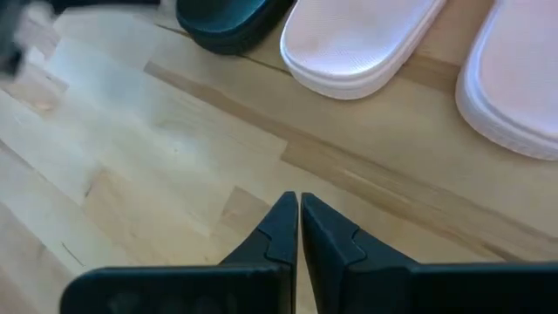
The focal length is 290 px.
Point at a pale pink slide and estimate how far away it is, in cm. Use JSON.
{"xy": [351, 38], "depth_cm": 16.9}
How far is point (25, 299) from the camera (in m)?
0.247
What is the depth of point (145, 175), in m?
0.232
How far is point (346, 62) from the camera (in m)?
0.167
